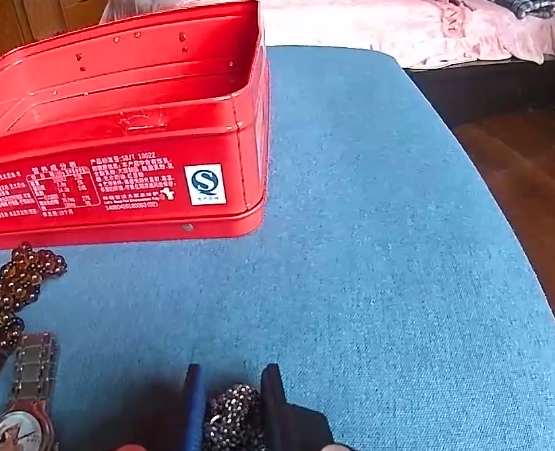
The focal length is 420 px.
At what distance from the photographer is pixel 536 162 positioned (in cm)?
125.8

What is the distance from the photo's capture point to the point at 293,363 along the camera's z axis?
0.457 ft

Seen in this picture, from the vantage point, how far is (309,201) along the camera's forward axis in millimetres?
211

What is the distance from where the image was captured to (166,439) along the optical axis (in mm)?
75

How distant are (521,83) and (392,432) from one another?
69.01 inches

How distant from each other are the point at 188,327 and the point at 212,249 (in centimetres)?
4.4

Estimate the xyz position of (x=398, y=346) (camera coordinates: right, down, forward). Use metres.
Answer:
(0.045, 0.043, 0.143)

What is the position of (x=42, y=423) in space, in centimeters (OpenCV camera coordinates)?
(-7.8, 6.5, 11.1)

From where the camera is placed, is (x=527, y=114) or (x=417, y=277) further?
(x=527, y=114)

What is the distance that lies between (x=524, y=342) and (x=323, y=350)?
83 mm

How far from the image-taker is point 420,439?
0.114 meters

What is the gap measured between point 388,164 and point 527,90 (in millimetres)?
1680

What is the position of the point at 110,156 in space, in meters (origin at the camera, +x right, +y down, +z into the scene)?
(-0.068, -0.030, 0.162)

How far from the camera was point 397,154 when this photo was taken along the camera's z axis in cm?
24.6

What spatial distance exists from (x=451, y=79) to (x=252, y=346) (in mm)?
1327

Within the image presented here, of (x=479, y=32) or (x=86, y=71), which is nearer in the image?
(x=86, y=71)

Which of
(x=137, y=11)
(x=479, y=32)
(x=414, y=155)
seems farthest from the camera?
(x=137, y=11)

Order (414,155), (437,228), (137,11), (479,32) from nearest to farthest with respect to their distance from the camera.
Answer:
(437,228)
(414,155)
(479,32)
(137,11)

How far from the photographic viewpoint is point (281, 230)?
0.194 meters

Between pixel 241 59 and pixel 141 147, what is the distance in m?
0.227

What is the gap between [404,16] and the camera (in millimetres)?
1045

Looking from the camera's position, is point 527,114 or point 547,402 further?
point 527,114

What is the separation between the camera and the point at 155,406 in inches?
4.94
